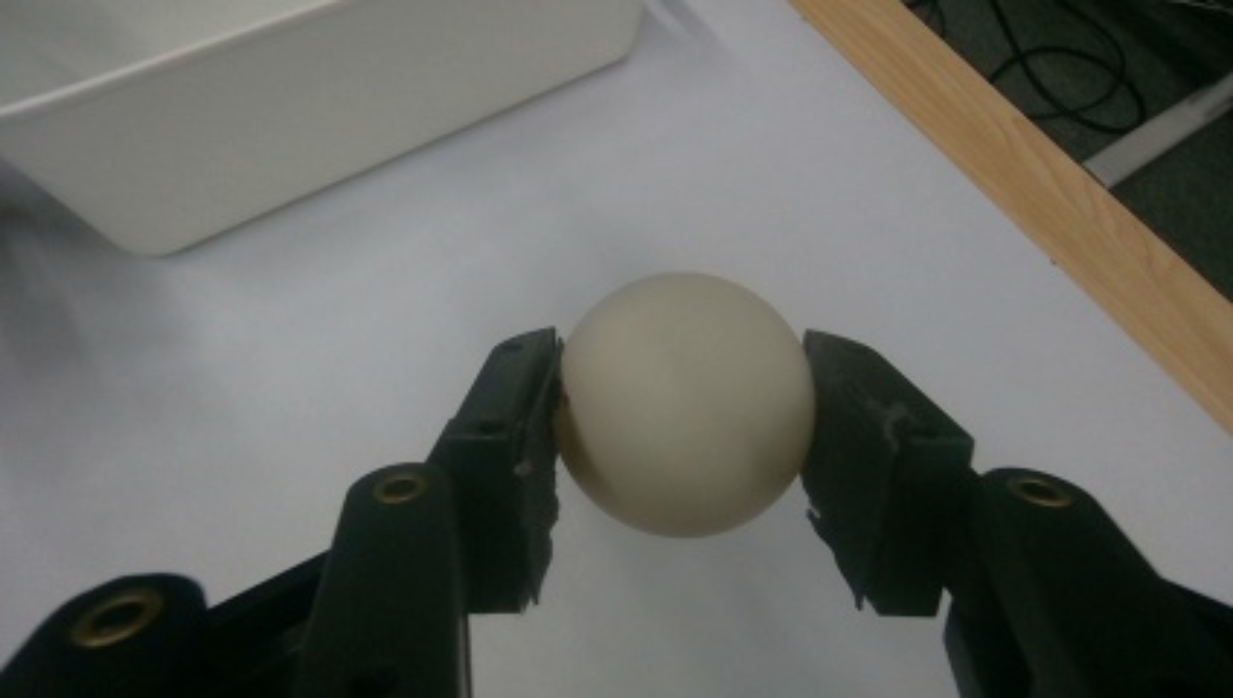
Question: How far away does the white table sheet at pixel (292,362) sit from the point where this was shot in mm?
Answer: 259

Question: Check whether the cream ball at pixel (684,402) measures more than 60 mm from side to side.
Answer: No

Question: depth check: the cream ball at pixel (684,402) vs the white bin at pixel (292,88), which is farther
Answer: white bin

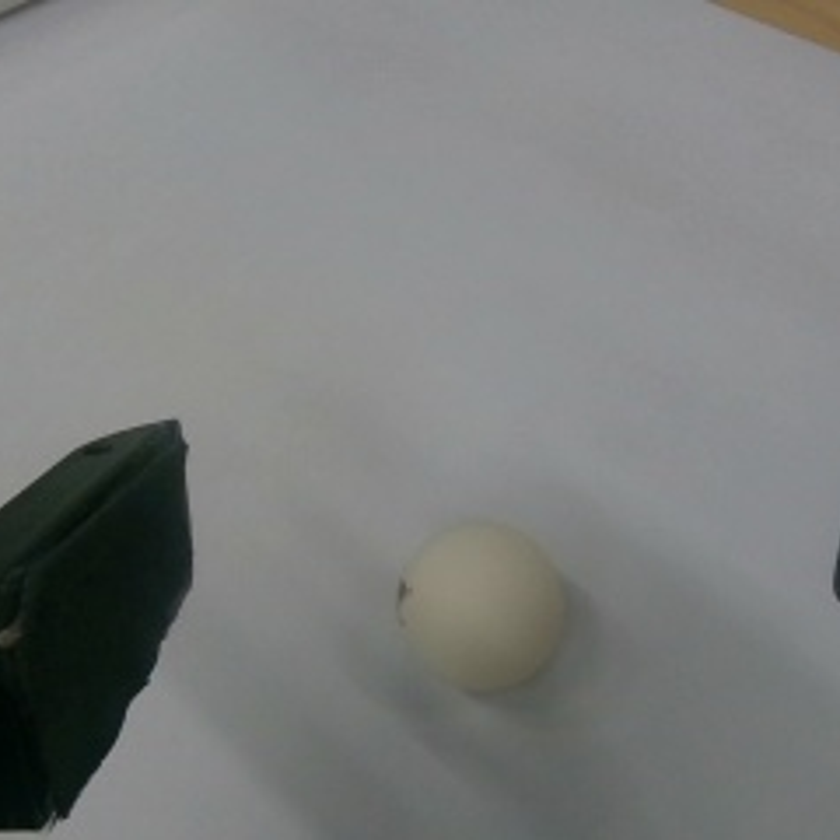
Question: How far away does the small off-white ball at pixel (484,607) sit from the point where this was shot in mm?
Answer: 170

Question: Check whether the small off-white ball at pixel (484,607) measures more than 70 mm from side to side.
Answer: No

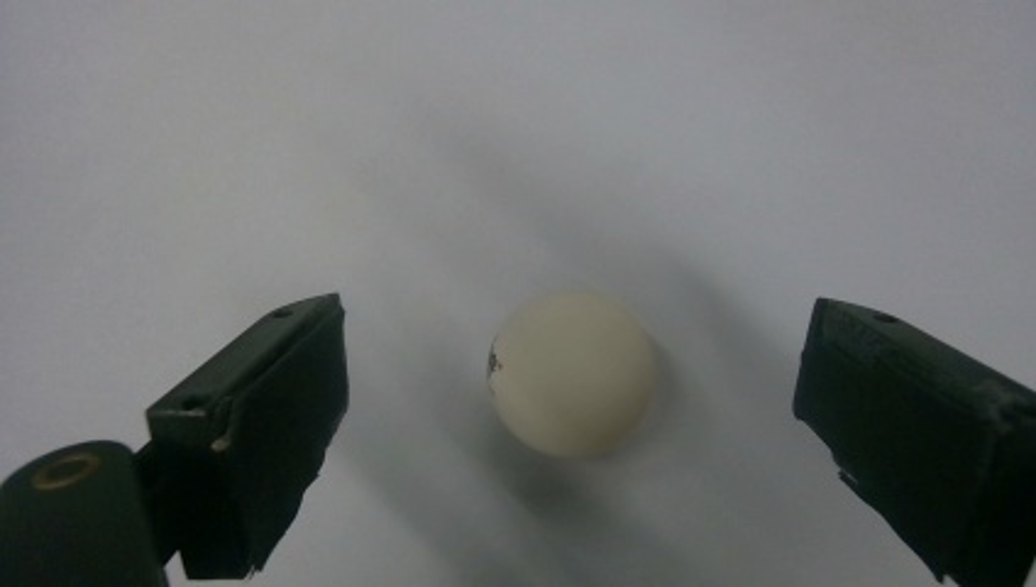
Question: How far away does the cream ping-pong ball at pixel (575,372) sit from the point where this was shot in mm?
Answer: 115

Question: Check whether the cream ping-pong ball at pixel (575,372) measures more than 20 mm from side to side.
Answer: Yes

